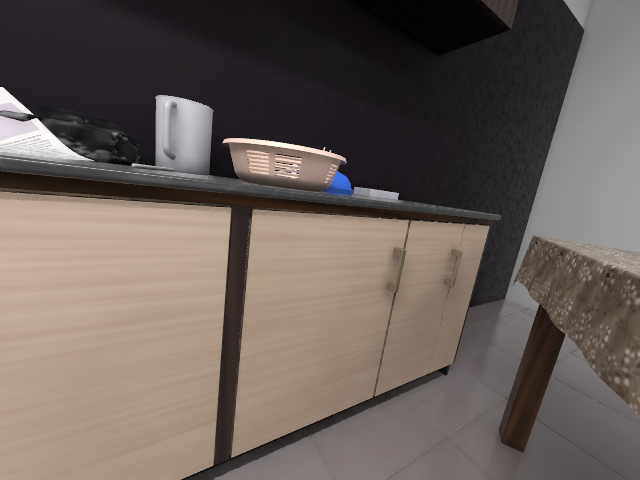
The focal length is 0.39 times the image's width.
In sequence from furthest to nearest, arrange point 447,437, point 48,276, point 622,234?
point 622,234, point 447,437, point 48,276

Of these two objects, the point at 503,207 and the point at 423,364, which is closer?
the point at 423,364

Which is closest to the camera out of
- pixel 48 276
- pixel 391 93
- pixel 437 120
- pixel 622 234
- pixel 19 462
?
pixel 48 276

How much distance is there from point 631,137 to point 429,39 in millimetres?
1873

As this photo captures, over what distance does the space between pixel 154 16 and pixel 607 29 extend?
10.163 feet

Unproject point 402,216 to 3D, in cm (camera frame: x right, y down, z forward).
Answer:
(26.1, -7.4, 84.2)

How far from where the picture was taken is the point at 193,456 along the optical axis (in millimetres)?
652

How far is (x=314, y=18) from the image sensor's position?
1005 mm

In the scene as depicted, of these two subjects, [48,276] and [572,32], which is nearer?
[48,276]

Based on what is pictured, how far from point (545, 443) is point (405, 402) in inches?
20.21

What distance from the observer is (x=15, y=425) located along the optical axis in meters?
0.454

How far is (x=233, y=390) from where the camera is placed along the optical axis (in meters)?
0.670

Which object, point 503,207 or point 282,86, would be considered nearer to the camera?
point 282,86

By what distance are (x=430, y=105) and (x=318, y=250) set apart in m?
1.210

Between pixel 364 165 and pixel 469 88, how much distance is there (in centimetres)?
89.0

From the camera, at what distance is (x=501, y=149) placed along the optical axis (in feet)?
6.265

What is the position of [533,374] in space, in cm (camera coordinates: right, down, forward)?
(72.6, 45.8, 90.5)

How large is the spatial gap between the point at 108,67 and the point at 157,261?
0.640 m

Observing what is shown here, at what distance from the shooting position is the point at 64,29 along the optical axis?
0.684 metres

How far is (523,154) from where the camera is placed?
209.5 cm

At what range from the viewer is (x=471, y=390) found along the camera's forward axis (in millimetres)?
1236

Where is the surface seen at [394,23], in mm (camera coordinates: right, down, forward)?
(326, -947, 1164)

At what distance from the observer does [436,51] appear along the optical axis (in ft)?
4.381
